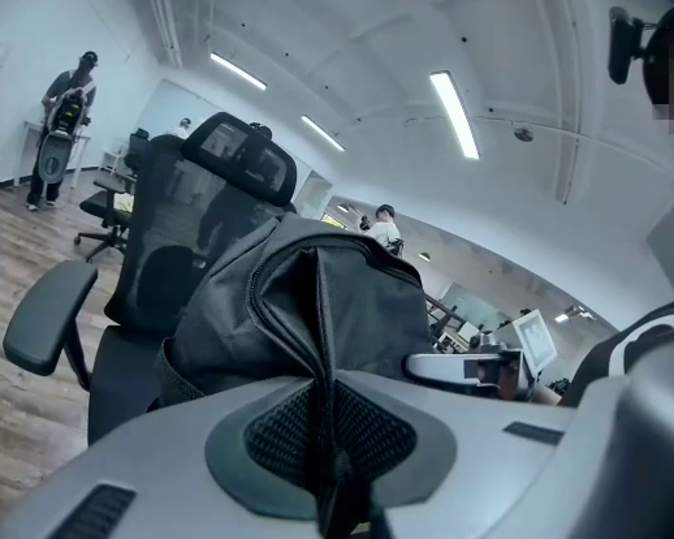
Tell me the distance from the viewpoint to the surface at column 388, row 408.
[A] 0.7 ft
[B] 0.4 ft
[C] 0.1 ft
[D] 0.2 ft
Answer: D
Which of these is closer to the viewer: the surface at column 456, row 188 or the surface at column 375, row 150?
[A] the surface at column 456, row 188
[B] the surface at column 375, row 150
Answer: A
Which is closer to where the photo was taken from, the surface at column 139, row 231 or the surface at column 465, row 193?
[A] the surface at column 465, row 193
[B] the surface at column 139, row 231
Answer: B
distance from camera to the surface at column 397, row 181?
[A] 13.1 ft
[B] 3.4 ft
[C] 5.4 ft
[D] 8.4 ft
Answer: A
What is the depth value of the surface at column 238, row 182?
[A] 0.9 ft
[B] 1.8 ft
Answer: B
